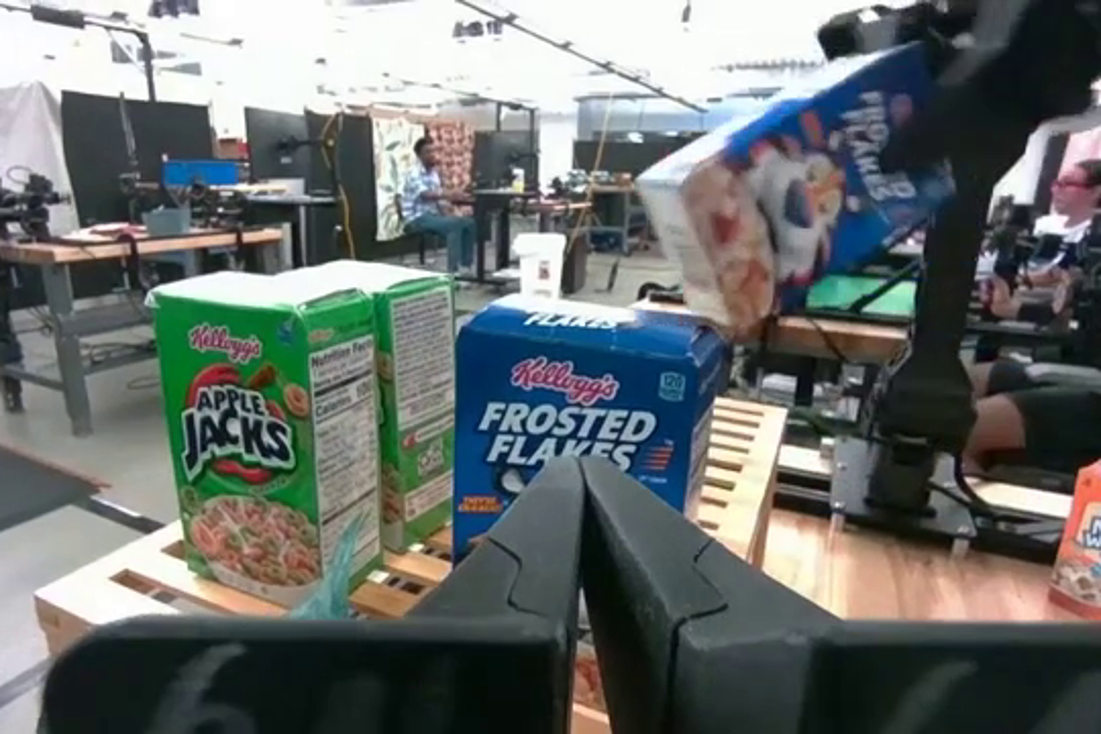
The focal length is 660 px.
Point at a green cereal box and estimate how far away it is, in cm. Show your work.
Position in the image: (264, 345)
Opposite edges: (256, 276), (303, 601)
Size in pixels = √((303 - 256)² + (601 - 276)²) = 328 px
Actual size ≈ 12.7 cm
Depth = focal length × actual size / size in pixels = 660 × 12.7 / 328 = 25.6 cm
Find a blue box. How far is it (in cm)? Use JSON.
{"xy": [590, 380], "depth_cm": 19.1}
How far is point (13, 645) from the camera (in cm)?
170.4
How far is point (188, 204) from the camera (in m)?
3.94
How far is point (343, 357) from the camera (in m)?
0.24
